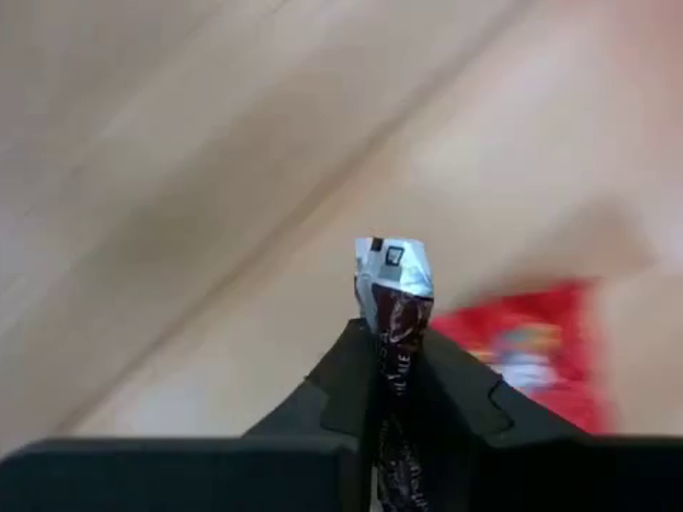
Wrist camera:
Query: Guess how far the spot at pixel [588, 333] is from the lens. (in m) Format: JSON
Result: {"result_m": 0.145}
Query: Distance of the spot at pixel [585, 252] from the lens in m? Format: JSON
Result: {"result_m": 0.144}
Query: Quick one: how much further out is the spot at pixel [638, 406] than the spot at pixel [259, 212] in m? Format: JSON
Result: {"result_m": 0.024}
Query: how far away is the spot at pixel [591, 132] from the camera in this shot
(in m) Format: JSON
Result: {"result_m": 0.136}
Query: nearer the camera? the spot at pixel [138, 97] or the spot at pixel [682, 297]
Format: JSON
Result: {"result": "spot at pixel [138, 97]"}
